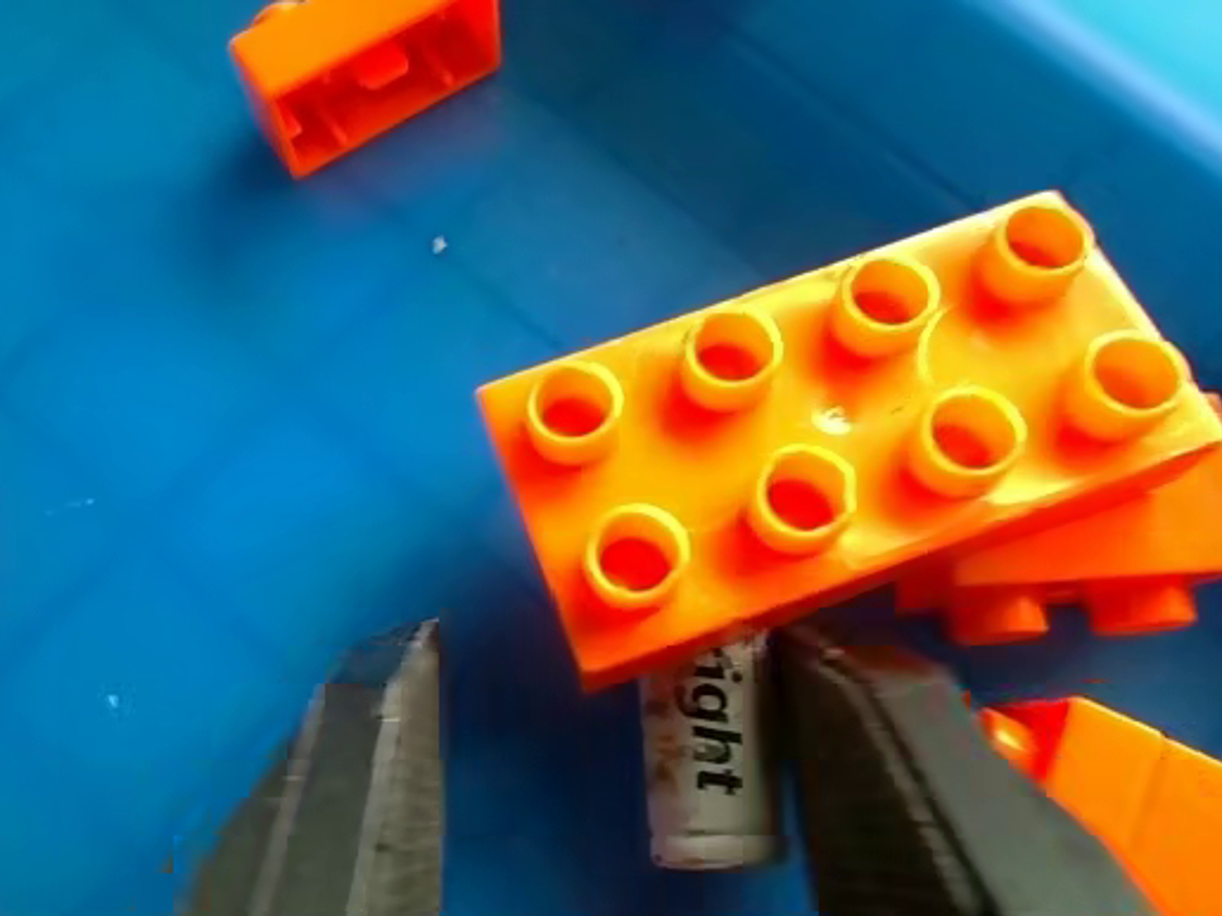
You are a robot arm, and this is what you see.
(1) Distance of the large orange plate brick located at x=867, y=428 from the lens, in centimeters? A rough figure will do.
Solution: The large orange plate brick located at x=867, y=428 sits about 8 centimeters away.
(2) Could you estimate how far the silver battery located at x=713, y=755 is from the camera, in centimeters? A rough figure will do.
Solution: Roughly 9 centimeters from the viewpoint.
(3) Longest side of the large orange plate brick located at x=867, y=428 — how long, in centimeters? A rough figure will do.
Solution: Probably 6 centimeters.
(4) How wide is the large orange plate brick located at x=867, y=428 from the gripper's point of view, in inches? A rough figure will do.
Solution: I'd say 1 inch.
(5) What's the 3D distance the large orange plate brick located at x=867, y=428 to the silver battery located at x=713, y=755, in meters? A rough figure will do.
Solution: 0.03 meters
